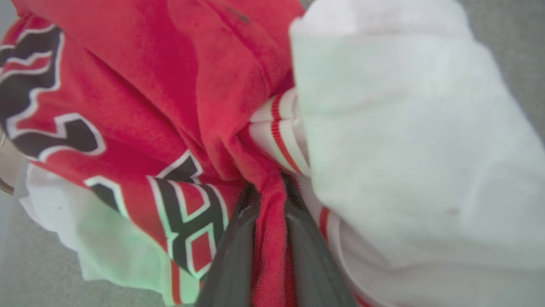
The depth at the spot at pixel [492, 21] is 10 cm.
Looking through the camera, the spot at pixel [486, 24] is about 10 cm away.
